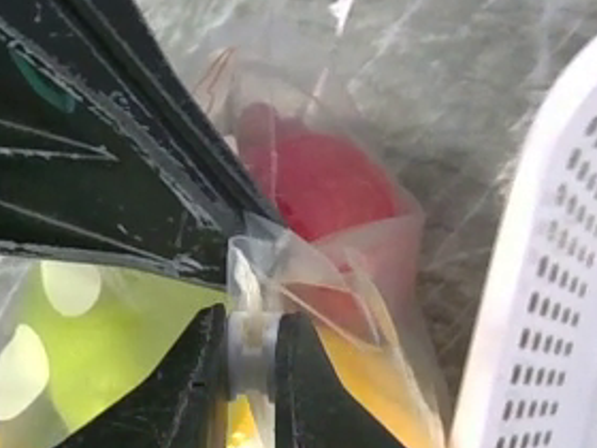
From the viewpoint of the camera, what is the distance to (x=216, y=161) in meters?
0.162

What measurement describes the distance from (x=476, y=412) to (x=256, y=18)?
0.223 m

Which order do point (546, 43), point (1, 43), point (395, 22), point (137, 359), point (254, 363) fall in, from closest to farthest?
point (254, 363) < point (1, 43) < point (137, 359) < point (546, 43) < point (395, 22)

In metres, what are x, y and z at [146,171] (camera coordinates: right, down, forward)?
(-0.029, -0.010, 0.158)

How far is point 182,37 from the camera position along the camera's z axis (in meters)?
0.411

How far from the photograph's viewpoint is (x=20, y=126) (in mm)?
167

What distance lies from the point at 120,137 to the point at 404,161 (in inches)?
8.50

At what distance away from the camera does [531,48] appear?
13.39 inches

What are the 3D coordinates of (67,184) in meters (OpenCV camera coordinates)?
(-0.048, -0.008, 0.171)

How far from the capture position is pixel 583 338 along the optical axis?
1.008 ft

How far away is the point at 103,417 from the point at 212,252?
0.224 feet

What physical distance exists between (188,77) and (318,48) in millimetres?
69

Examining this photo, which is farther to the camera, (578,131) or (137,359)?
(578,131)

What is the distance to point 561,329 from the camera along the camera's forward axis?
0.946ft

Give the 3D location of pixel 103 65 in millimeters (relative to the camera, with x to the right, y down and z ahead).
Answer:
(-36, -29, 154)

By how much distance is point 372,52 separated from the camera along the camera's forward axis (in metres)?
0.369

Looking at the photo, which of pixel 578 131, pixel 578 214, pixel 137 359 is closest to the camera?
pixel 137 359

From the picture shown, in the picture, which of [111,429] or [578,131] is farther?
[578,131]

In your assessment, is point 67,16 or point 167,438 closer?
point 167,438

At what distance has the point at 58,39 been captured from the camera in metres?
0.150

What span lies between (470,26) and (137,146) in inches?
9.08

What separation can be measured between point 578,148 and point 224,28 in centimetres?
19.8

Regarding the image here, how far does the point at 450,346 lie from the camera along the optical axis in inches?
13.46
